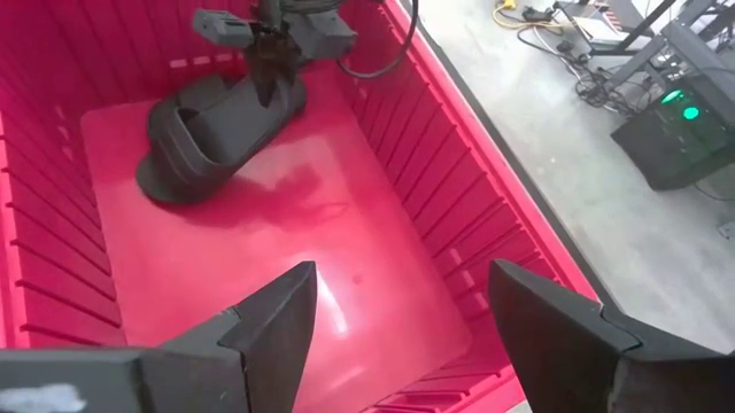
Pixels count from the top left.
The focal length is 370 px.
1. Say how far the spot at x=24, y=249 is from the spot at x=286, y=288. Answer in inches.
11.6 inches
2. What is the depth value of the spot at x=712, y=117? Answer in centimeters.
198.0 centimeters
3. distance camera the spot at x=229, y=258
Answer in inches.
19.0 inches
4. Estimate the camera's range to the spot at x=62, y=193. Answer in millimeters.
374 millimeters
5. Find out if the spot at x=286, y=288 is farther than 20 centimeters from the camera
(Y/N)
N
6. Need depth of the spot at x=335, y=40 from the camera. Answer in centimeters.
37.1 centimeters
